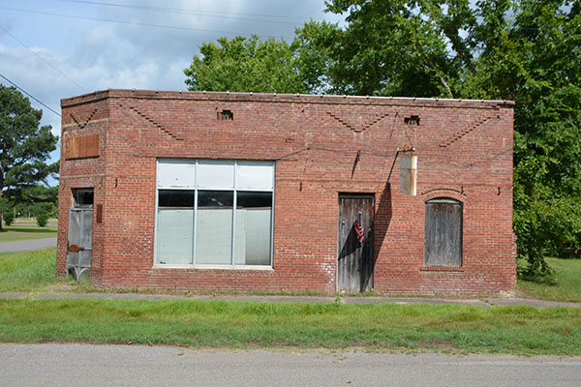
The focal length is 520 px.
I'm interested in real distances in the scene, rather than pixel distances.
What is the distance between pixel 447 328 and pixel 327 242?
183 inches

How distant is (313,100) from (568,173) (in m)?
10.3

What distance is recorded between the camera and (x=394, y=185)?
43.5 feet

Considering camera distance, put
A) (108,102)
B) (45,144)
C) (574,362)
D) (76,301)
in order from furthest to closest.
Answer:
(45,144) → (108,102) → (76,301) → (574,362)

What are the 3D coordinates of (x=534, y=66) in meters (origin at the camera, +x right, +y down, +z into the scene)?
(8.65, -4.53, 18.55)

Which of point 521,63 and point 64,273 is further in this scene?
point 521,63

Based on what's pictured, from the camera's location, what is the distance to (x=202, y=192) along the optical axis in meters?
13.2

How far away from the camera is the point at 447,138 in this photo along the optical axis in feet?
43.7

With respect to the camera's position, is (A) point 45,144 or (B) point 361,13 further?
(A) point 45,144

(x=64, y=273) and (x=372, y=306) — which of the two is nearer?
(x=372, y=306)

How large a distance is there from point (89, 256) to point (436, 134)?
31.0ft

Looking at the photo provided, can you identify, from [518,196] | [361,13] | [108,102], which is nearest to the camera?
[108,102]

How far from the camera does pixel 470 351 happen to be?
299 inches

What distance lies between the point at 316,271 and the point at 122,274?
4.78 m

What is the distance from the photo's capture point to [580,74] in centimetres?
1914

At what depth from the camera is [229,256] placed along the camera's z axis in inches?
517

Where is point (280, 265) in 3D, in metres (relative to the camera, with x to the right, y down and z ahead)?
(-0.25, 1.79, 12.98)

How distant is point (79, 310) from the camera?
993 centimetres

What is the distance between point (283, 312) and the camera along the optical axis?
10172 mm

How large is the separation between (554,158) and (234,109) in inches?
441

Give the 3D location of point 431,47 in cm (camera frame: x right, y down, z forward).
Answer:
(698, -722, 2586)

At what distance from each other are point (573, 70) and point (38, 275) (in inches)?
761

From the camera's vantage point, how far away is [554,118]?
17594 millimetres
